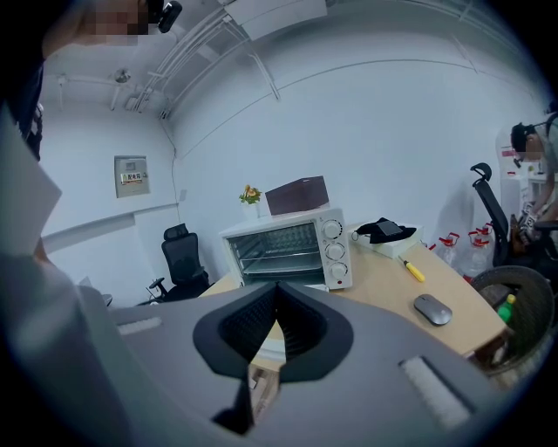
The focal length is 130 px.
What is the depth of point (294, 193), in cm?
41.2
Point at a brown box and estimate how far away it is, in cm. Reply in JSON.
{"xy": [305, 195], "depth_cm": 38.3}
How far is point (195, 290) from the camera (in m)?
1.177
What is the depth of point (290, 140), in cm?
105.2
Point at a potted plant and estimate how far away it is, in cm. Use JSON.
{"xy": [250, 195], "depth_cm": 56.3}
